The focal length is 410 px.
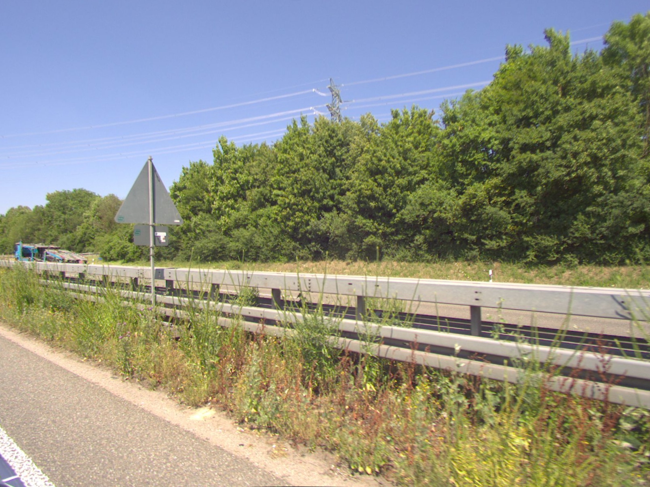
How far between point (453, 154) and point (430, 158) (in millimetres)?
2251

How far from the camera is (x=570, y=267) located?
2278 centimetres

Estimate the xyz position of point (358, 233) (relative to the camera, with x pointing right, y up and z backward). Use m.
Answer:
(2.50, 0.79, -31.42)

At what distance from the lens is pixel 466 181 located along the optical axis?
88.6ft

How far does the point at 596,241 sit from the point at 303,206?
20.3 metres

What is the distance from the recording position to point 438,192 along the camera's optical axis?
27893 mm

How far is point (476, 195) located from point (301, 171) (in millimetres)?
14593

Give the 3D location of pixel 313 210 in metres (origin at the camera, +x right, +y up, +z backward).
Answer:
(-1.00, 2.70, -33.86)

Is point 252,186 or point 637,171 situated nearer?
point 637,171

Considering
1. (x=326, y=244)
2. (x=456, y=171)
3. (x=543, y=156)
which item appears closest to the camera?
(x=543, y=156)

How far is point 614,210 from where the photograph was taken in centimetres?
2093

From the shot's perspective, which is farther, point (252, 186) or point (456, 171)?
point (252, 186)

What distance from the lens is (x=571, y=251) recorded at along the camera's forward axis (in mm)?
23473

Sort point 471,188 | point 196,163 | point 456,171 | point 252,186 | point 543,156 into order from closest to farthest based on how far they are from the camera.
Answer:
point 543,156 → point 471,188 → point 456,171 → point 252,186 → point 196,163

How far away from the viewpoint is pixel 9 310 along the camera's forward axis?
8324 millimetres

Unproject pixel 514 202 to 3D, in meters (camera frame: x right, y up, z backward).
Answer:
(11.31, 2.42, -25.14)

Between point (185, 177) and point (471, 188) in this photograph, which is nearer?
point (471, 188)

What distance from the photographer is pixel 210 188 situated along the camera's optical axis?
42.1m

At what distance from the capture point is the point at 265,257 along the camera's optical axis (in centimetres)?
3773

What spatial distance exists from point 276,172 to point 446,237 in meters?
17.3

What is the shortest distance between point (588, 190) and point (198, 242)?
34174 millimetres

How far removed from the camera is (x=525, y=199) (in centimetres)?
2406

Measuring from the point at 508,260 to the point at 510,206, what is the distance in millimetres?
3158
